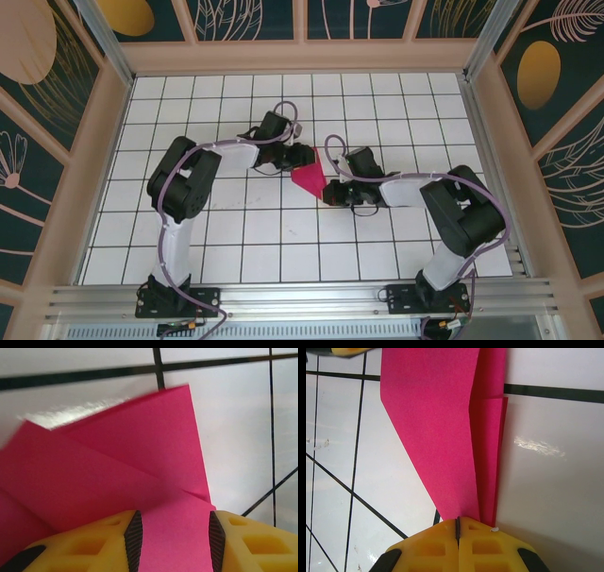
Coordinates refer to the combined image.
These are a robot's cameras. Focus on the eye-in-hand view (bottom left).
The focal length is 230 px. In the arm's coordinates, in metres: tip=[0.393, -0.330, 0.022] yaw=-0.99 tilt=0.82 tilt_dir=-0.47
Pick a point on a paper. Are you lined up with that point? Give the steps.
Paper: at (119, 464)
Spot straight below the gripper: (159, 513)
Offset right in the image ≈ -0.018 m
Offset up in the image ≈ 0.024 m
Image right, in the arm's axes = (cos(yaw), sin(yaw)) = (cos(-0.99), sin(-0.99)) = (0.549, -0.836)
Image up, in the arm's axes = (-sin(yaw), cos(yaw)) = (0.836, 0.549)
Move = offset right · image right + offset up · image up = -0.018 · (0.549, -0.836) + 0.024 · (0.836, 0.549) = (0.010, 0.028) m
Target = tip + move = (0.393, -0.330) + (0.010, 0.028) = (0.403, -0.302) m
Distance to move = √(0.010² + 0.028²) = 0.030 m
Lined up (within 0.02 m)? 0.030 ≥ 0.02, so no
